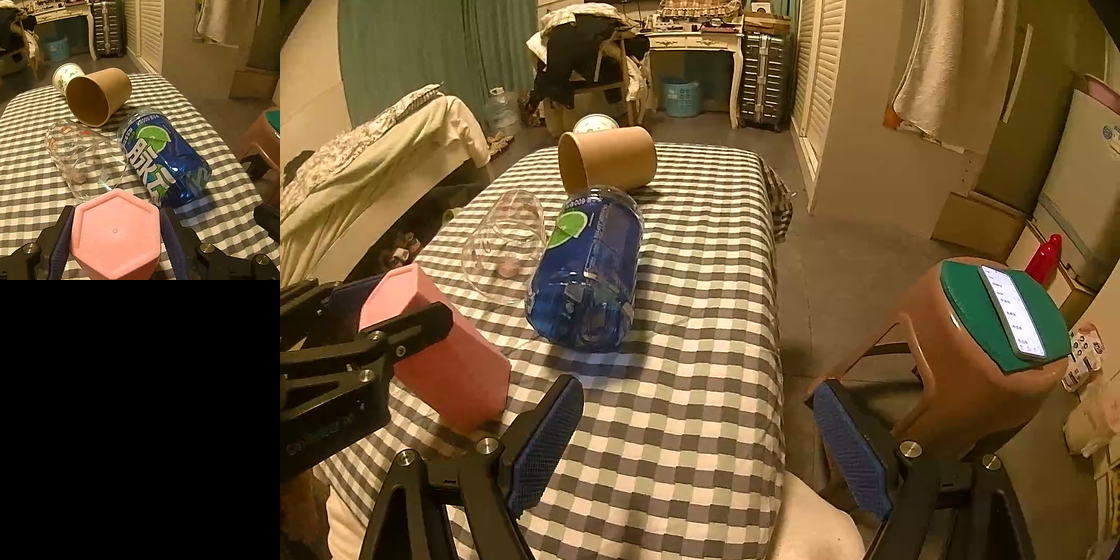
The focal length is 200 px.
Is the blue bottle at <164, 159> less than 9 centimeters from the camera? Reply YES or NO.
NO
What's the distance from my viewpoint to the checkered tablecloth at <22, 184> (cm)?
22.2
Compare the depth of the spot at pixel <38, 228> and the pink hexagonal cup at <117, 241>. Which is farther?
spot at pixel <38, 228>
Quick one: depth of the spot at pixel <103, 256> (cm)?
8.3
